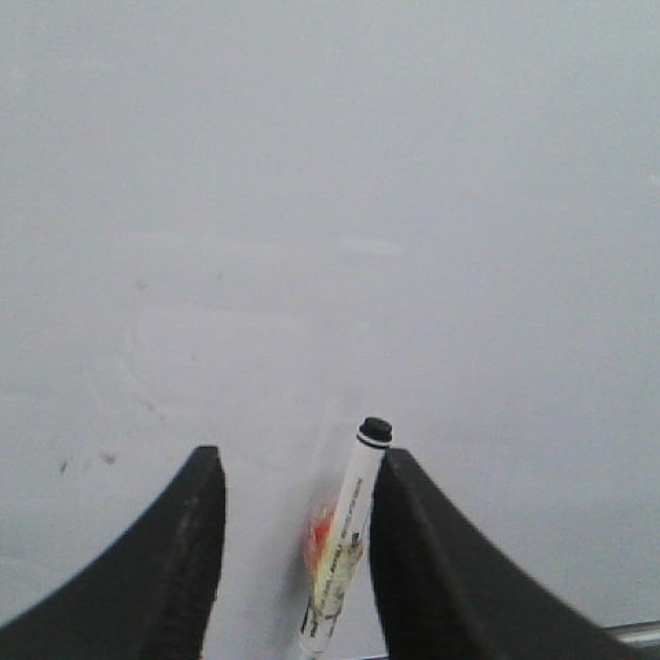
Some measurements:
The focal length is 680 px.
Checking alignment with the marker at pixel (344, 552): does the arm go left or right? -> Right.
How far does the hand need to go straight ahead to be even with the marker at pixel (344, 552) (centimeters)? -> 15 centimeters.
